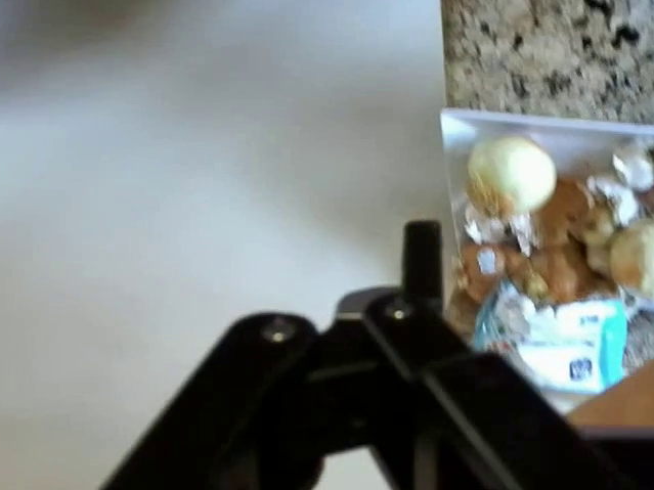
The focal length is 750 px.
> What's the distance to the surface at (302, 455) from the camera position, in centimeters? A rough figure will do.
12cm
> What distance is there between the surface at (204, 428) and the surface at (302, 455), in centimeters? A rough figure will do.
3cm
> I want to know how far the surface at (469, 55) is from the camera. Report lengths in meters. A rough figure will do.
0.76m
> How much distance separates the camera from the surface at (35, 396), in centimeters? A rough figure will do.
100cm
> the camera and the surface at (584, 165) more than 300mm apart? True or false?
true
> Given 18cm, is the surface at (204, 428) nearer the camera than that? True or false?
true
